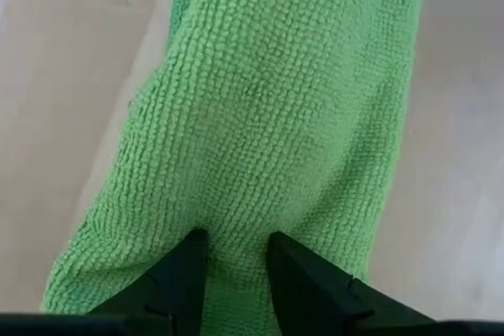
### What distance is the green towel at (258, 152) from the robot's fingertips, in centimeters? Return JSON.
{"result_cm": 3}

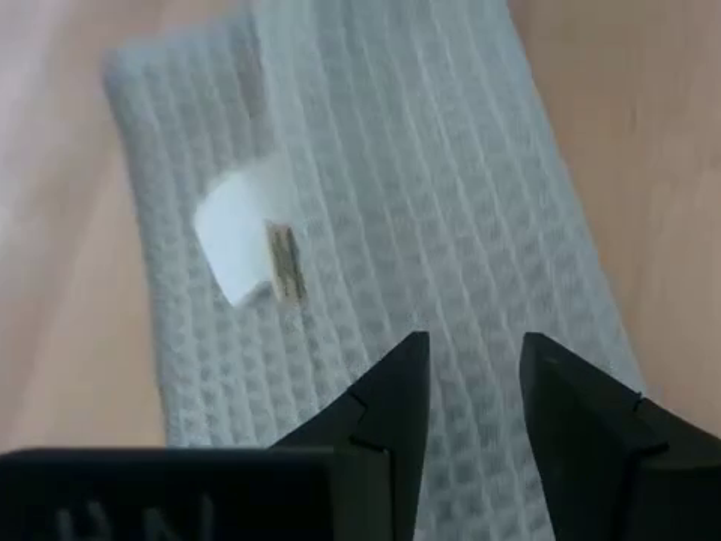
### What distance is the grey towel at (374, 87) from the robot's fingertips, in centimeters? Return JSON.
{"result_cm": 9}

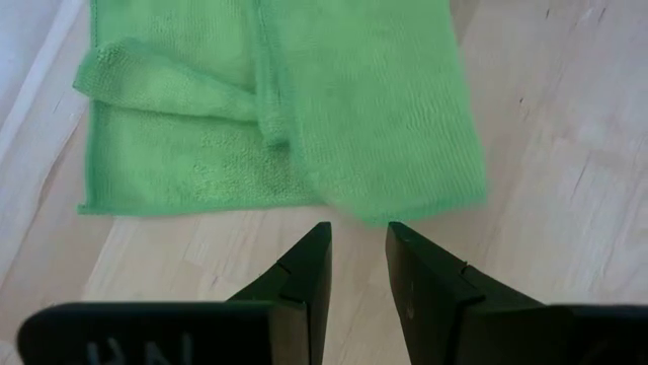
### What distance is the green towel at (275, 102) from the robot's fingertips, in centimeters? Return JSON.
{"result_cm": 9}

